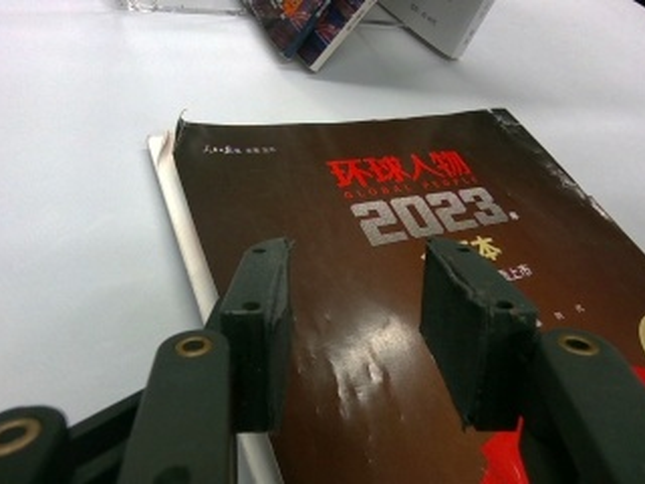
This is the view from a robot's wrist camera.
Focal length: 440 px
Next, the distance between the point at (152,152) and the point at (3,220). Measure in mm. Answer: 60
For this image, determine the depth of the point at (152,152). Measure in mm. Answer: 185
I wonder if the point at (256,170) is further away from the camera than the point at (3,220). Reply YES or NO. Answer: YES.
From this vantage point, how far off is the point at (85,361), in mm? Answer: 128
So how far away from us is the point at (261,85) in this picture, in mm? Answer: 240
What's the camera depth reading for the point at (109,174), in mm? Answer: 175
